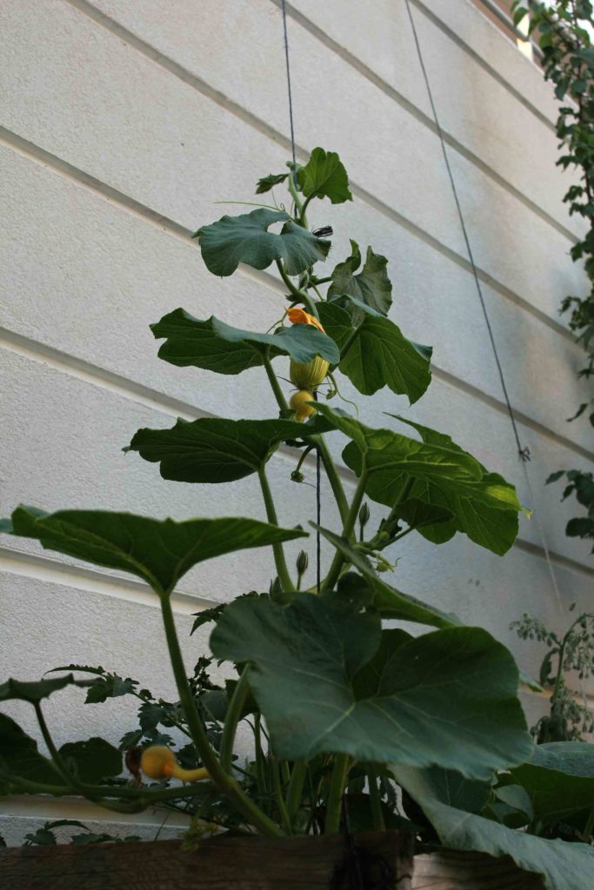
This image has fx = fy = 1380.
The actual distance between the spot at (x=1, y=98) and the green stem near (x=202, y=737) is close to 1.04 metres.
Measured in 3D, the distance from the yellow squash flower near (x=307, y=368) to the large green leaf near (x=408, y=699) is 0.43 metres.
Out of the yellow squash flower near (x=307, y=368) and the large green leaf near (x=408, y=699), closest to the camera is the large green leaf.
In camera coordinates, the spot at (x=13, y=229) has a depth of 1.80 metres.
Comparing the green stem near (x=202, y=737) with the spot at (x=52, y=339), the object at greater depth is the spot at (x=52, y=339).
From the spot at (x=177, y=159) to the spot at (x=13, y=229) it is 0.37 metres.
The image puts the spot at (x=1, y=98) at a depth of 1.85 metres.
